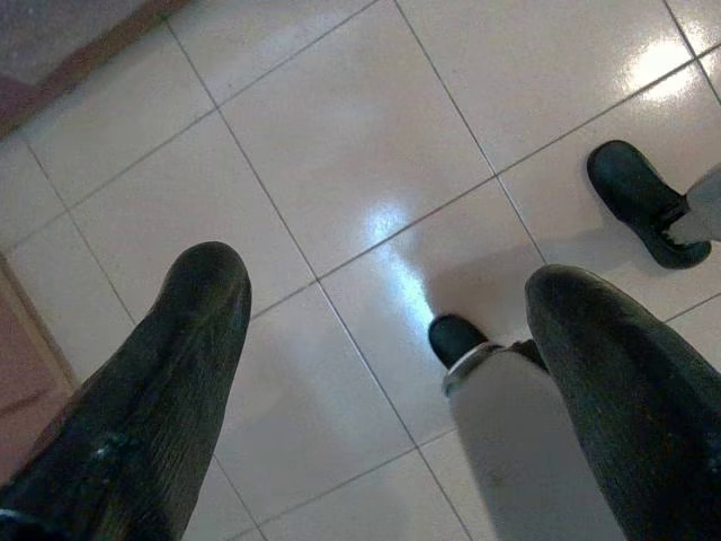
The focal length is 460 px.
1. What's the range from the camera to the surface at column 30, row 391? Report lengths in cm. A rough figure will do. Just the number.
60
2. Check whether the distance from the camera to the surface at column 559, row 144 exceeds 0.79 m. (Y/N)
N
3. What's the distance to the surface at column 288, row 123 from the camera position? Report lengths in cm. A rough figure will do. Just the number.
62
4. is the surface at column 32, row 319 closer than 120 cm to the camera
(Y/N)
Y
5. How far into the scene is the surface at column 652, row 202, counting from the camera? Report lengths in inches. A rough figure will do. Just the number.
22
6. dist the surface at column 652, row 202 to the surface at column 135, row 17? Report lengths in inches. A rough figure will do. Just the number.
27
